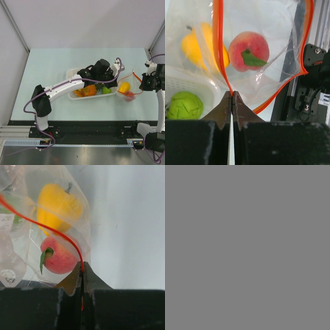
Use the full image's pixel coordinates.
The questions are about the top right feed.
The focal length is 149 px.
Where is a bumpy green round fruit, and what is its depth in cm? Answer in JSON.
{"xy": [187, 105], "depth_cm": 27.5}
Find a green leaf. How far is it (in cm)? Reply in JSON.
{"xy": [253, 60], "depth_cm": 25.6}
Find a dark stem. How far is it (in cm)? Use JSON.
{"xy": [189, 27], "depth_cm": 37.1}
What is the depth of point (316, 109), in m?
0.403
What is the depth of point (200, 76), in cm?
26.0
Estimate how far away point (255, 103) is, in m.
0.378
